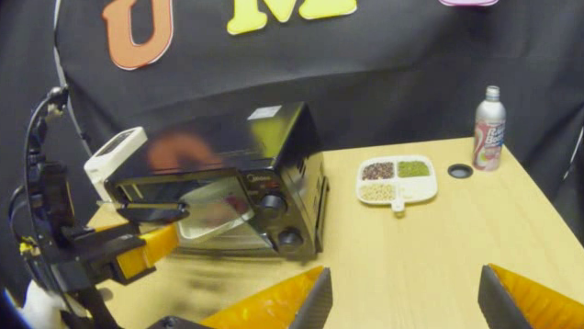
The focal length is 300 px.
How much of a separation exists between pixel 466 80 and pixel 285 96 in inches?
19.75

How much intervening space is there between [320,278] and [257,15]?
76.9cm

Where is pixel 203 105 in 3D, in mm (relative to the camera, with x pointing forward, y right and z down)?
(863, -284, -195)

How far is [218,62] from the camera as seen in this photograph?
0.784 m

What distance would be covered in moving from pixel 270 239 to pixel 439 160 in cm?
41.4

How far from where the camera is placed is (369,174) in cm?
58.6

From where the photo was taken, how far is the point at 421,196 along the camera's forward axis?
479 millimetres

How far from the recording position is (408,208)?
48.2 centimetres

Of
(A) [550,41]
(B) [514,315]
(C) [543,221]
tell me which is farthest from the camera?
(A) [550,41]

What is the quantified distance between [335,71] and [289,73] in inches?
4.92

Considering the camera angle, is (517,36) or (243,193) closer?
(243,193)

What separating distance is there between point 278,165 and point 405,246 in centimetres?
23.8

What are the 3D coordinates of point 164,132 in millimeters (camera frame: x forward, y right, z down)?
(585, -280, -71)

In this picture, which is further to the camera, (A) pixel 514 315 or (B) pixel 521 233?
(B) pixel 521 233

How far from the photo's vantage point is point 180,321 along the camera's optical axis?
93mm

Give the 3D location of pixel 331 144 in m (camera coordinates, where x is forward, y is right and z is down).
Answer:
(0.848, 0.113, -0.065)

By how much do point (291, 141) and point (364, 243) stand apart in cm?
21.0

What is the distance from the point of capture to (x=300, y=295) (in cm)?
12.8

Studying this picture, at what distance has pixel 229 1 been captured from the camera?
69.4 centimetres

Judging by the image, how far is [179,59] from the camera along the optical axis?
2.614 ft

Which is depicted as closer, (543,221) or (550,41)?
(543,221)

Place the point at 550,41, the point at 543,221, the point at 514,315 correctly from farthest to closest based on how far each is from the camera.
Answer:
1. the point at 550,41
2. the point at 543,221
3. the point at 514,315

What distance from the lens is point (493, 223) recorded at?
1.253 ft
